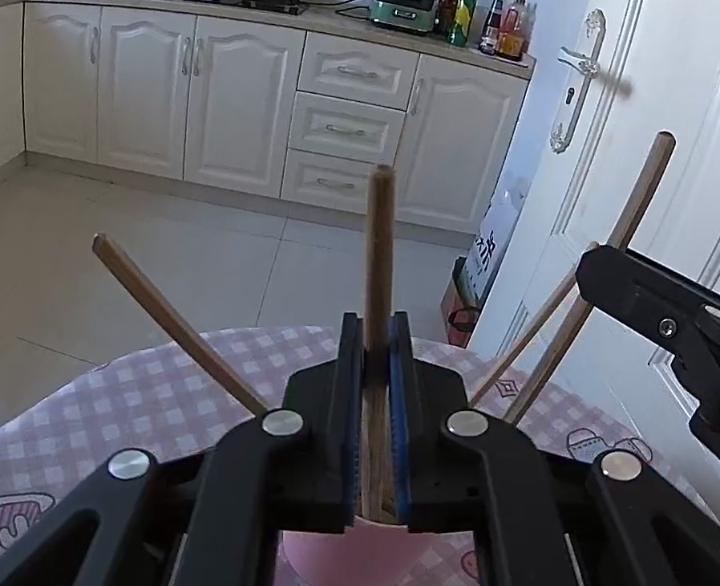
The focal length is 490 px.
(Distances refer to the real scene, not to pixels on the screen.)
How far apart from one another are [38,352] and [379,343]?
132.7 centimetres

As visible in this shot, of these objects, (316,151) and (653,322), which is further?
(316,151)

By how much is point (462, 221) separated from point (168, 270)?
112.4 cm

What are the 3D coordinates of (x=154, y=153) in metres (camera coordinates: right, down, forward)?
(-0.820, -0.523, 1.786)

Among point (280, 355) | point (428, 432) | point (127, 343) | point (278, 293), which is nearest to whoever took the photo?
point (428, 432)

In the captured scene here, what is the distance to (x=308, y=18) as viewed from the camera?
1.548 meters

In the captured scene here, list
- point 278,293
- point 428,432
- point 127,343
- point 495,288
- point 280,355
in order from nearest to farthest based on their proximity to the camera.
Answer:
point 428,432 → point 280,355 → point 495,288 → point 127,343 → point 278,293

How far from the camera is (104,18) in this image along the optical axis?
4.735ft

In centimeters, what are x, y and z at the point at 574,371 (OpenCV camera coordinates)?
(31.9, 12.8, 69.5)

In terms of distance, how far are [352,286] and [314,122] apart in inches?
23.73

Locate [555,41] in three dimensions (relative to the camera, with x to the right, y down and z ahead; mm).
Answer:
(655, -814, 1399)

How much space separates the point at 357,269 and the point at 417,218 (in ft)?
1.185

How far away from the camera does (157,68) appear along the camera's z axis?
1.569 meters

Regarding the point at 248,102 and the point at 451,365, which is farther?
the point at 248,102

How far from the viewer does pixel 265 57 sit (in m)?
1.549

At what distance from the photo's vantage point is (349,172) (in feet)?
5.953

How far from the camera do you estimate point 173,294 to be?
4.718 ft

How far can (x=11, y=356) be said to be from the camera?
1076 mm

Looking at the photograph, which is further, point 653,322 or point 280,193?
point 280,193

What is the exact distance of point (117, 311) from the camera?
1.318m

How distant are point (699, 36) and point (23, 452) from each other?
2.551ft

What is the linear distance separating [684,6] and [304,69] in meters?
1.346

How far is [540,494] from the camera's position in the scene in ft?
0.216
